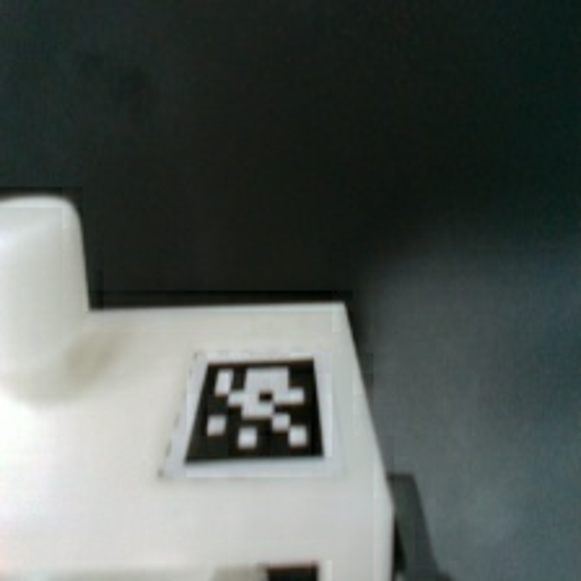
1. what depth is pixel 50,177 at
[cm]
Its depth is about 9 centimetres.
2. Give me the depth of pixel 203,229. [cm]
Estimated at 9 centimetres.
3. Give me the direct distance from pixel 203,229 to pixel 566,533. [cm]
Estimated: 10 centimetres.
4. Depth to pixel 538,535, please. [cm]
It's 11 centimetres away.
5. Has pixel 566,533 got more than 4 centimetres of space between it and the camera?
Yes
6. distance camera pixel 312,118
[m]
I'd estimate 0.09 metres.
